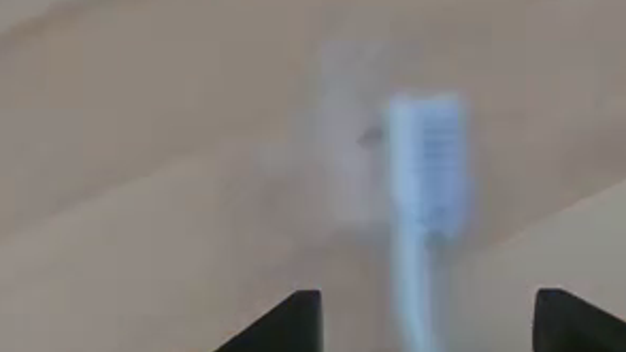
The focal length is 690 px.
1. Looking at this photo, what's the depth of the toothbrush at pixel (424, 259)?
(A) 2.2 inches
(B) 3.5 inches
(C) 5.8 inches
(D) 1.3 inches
(C)
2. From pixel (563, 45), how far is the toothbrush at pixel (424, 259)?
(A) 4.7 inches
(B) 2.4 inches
(B)
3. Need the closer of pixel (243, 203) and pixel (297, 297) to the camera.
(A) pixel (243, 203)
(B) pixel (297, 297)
(B)
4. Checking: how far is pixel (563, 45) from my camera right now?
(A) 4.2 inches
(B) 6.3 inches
(B)
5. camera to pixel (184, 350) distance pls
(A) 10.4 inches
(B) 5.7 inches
(B)
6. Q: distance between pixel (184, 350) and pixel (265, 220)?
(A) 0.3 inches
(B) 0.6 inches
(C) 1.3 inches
(C)
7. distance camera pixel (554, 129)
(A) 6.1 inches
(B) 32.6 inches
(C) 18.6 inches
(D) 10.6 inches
(A)
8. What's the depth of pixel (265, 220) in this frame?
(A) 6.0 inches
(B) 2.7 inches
(A)
